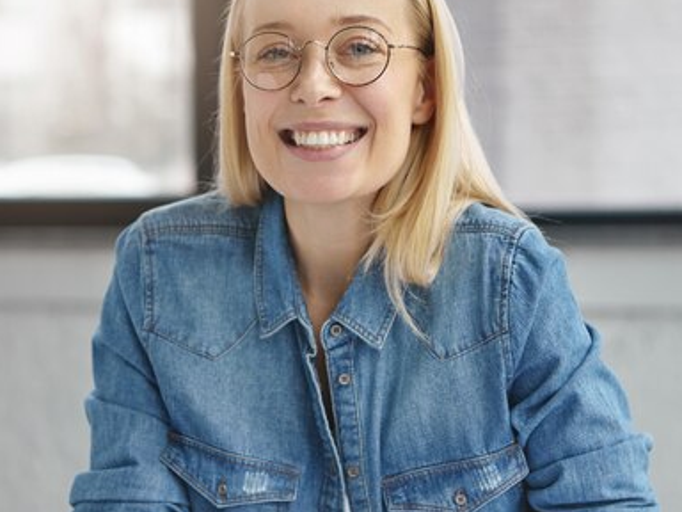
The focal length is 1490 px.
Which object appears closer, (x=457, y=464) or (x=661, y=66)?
(x=457, y=464)

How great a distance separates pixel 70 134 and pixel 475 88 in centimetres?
106

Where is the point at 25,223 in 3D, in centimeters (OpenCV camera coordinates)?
(-80, -8, 378)

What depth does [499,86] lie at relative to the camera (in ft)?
11.7

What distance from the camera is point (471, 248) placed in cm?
155

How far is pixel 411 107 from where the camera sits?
5.19 ft

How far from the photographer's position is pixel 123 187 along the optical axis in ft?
12.5

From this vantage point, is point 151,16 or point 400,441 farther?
point 151,16

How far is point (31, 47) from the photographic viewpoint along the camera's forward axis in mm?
3846

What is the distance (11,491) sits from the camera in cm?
375

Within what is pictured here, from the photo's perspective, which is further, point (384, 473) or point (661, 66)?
point (661, 66)

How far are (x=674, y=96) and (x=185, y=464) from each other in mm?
2217

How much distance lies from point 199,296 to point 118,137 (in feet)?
7.44

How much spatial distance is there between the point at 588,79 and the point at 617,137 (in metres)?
0.15

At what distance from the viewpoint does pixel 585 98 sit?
11.6 feet

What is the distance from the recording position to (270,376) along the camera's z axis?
1580 mm

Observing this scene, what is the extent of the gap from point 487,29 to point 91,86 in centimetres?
104

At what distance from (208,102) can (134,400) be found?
7.13 ft

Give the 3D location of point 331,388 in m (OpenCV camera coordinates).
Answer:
(-0.01, 0.14, 1.55)

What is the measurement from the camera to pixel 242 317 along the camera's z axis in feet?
5.27

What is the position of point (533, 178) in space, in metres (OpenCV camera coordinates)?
(0.46, -0.18, 3.57)
